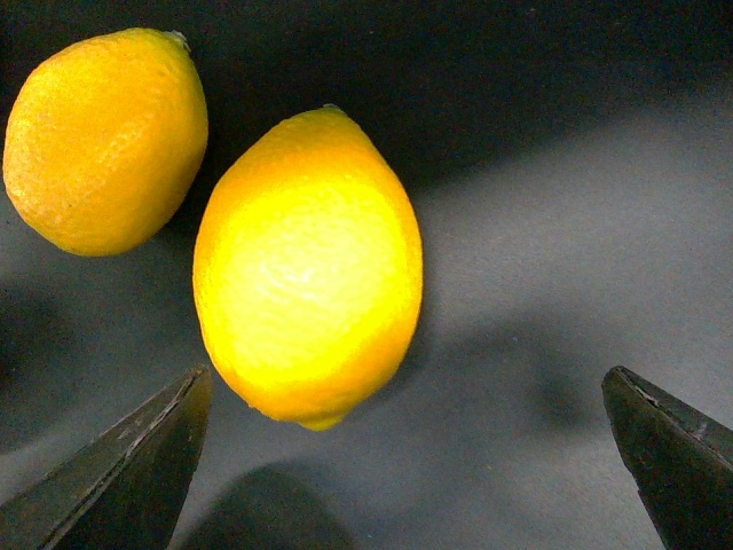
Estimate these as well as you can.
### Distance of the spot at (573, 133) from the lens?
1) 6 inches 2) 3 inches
1) 6 inches

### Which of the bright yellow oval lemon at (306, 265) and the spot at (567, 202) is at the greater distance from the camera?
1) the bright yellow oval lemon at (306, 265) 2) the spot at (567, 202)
2) the spot at (567, 202)

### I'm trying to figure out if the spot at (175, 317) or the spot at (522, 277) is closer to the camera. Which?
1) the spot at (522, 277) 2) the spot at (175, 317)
1) the spot at (522, 277)

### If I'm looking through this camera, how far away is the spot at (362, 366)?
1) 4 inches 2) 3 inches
1) 4 inches

